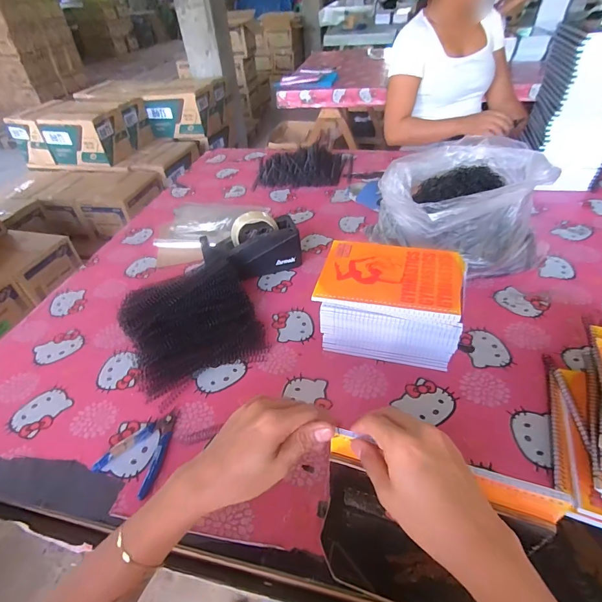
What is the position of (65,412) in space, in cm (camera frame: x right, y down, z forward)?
(-36.8, 17.5, 57.9)

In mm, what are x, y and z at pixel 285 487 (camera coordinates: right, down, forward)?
(-19, 238, 472)

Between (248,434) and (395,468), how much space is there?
0.125m

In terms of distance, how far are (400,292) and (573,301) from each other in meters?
0.389

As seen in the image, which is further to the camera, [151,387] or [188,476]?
[151,387]

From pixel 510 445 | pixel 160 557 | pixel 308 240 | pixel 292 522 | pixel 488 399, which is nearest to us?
pixel 160 557

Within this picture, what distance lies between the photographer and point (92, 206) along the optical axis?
2.454 metres

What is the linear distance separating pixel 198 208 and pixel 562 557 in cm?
104.3

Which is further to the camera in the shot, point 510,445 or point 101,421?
point 101,421

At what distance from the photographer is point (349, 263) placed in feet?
1.906

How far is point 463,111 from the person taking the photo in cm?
123.4

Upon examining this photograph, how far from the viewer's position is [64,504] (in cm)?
47.5

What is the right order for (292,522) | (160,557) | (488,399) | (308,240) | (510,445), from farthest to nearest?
(308,240) > (488,399) > (510,445) > (292,522) > (160,557)

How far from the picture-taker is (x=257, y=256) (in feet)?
2.470

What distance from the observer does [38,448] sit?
1.764 ft

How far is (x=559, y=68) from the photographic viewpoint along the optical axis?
2.850 feet

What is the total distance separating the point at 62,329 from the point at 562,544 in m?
0.850

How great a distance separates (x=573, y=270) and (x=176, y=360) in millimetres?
777

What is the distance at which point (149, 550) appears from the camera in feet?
0.982

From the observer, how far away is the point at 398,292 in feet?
1.710

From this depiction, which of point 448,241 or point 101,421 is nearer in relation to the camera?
point 101,421

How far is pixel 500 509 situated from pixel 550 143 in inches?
37.49

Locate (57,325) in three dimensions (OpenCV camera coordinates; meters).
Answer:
(-0.486, 0.048, 0.738)
